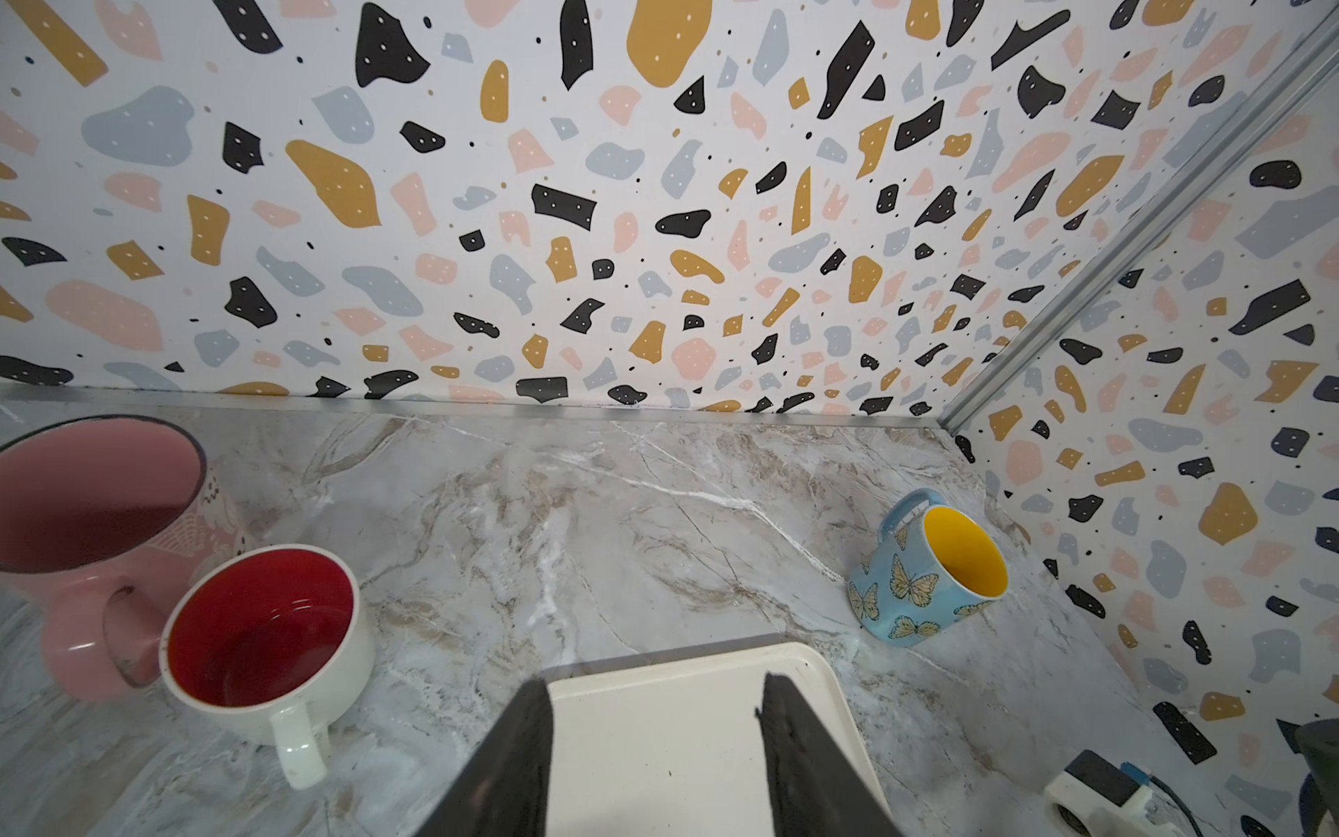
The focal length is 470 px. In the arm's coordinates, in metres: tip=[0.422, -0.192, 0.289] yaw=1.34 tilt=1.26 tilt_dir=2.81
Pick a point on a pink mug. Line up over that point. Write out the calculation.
Pink mug: at (118, 515)
Going straight down, the gripper lands: below the picture
Offset right in the picture ~ -0.264 m
Offset up in the picture ~ 0.130 m
Picture right, in the arm's axes = (cos(yaw), sin(yaw)) = (cos(1.34), sin(1.34)) = (0.229, 0.973)
Picture up, in the arm's axes = (-sin(yaw), cos(yaw)) = (-0.973, 0.229)
Move = offset right * picture right + offset up * picture up = -0.264 * (0.229, 0.973) + 0.130 * (-0.973, 0.229) = (-0.187, -0.227) m
Goal = tip + move = (0.422, -0.192) + (-0.187, -0.227) = (0.235, -0.419) m
Length of the move = sqrt((-0.187)**2 + (-0.227)**2) = 0.294 m
Lined up already (within 0.02 m)? 0.294 >= 0.02, so no
